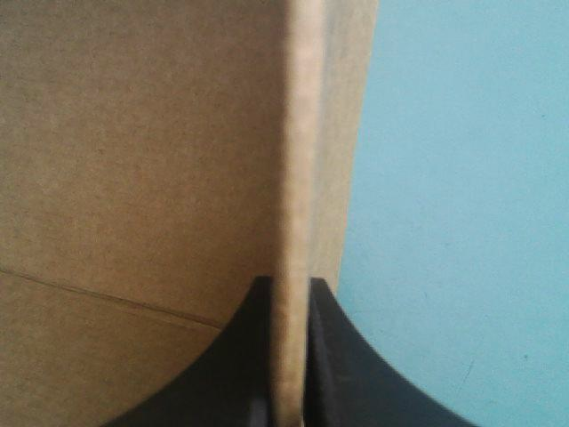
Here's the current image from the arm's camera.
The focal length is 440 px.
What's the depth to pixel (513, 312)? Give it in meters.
0.301 m.
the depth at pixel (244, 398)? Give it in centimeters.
6.6 cm.
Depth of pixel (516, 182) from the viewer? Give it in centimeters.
31.7 cm.
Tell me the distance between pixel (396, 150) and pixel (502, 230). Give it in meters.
0.093 m.
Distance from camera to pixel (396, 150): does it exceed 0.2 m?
Yes.
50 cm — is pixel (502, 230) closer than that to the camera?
Yes.
